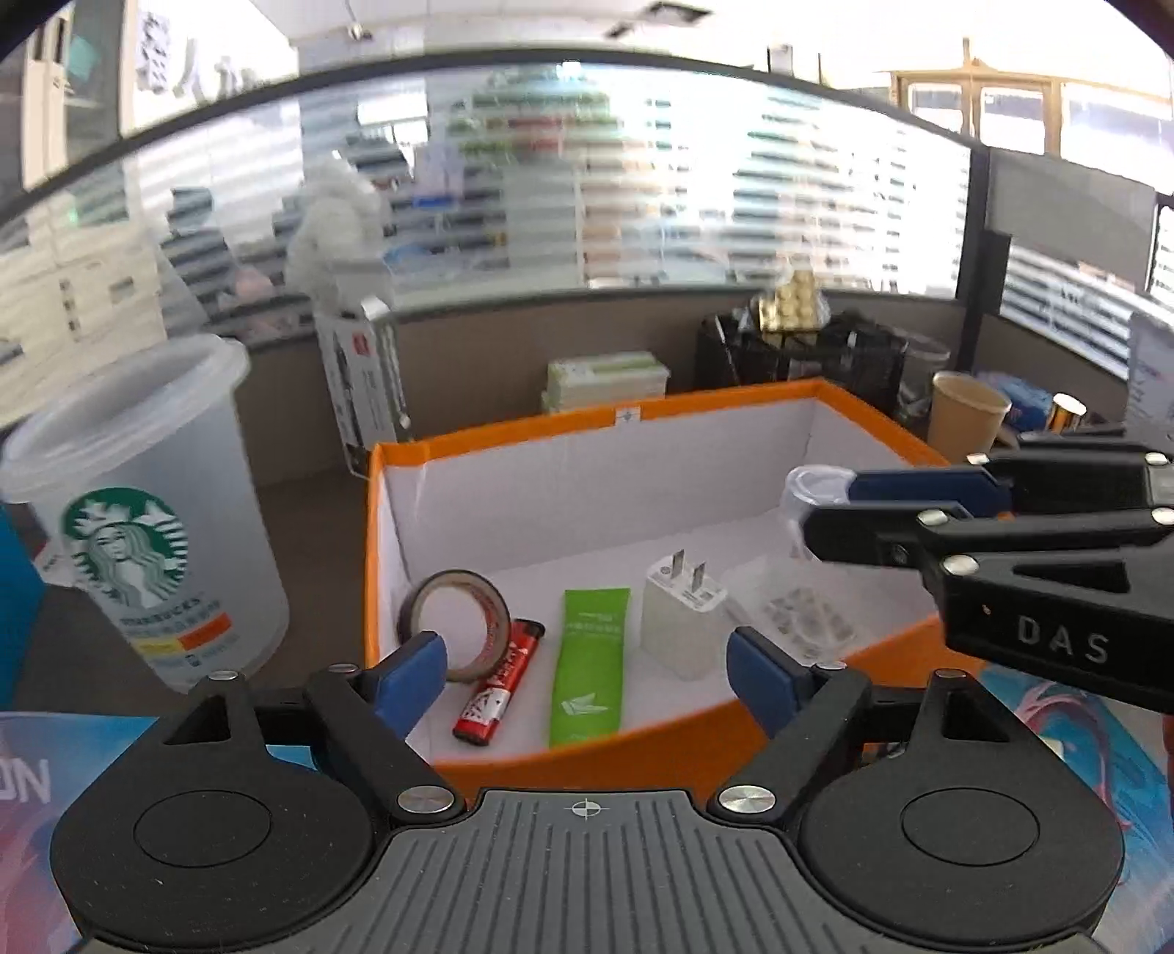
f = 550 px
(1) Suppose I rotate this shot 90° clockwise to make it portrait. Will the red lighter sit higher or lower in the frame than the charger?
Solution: Higher.
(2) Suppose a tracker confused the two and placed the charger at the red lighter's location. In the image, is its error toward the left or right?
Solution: Left.
